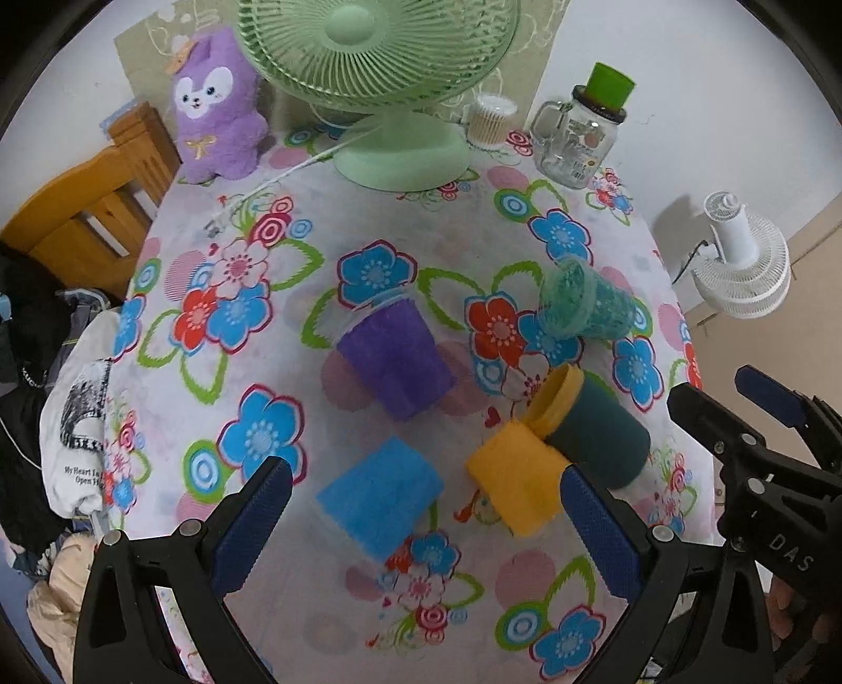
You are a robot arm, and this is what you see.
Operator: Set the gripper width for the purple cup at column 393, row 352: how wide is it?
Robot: approximately 75 millimetres
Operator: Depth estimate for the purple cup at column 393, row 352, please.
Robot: approximately 214 millimetres
